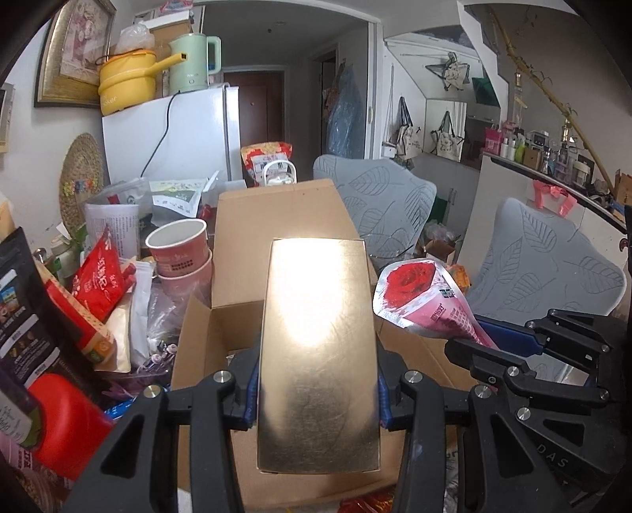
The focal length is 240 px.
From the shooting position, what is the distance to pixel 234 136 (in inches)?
28.76

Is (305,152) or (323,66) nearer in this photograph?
(323,66)

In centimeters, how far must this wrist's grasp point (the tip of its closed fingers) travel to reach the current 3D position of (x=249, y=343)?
23.0

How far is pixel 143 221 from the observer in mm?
361

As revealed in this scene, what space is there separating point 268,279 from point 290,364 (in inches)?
1.44

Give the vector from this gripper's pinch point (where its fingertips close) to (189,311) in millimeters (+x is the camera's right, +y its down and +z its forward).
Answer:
(-138, 15, 108)

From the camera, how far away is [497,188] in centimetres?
115.7

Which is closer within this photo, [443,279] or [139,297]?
[443,279]

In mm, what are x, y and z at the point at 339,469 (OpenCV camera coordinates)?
(9, 72, 64)

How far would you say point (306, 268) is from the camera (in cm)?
10.2

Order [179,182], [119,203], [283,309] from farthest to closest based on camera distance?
[179,182] > [119,203] > [283,309]

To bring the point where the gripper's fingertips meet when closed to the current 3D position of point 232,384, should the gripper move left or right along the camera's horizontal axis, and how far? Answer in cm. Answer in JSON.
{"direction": "left", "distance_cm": 2.8}

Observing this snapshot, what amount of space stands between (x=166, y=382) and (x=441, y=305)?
321mm

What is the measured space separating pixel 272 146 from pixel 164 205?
0.420m

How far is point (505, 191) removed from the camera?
1102 mm

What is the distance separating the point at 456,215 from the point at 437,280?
2075mm

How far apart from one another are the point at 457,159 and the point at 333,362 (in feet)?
8.412

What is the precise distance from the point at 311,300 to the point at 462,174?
212.9 centimetres

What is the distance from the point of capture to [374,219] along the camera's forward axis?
0.609 meters

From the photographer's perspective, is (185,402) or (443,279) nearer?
(185,402)

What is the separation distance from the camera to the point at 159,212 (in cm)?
41.7

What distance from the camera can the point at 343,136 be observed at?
70.83 inches

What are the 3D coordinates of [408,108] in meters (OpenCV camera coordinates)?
(0.777, -1.320, 1.591)

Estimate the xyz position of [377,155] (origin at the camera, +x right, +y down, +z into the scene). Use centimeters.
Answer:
(49.2, -87.0, 170.4)

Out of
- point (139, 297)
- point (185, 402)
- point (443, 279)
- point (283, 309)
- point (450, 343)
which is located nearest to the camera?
point (185, 402)

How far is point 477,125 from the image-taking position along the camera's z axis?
1723 mm

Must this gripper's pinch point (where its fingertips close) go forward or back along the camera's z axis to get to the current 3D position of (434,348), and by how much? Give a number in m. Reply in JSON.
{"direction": "forward", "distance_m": 0.094}
